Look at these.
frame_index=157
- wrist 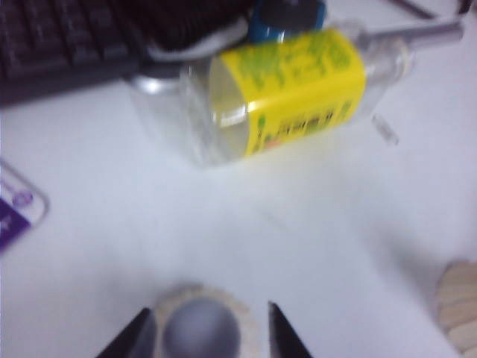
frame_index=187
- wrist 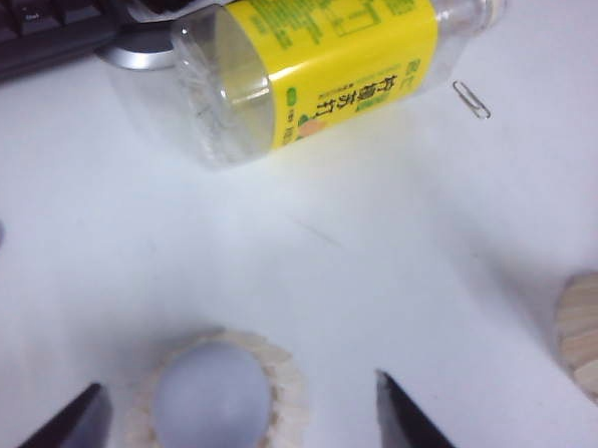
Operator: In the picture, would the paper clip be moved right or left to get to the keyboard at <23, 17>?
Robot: Left.
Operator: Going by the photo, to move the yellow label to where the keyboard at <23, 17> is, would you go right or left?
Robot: Left.
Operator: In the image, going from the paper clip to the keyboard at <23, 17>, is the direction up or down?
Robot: Up.
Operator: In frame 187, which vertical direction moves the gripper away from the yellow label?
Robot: Down.
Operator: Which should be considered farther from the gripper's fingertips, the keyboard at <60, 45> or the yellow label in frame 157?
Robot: The keyboard.
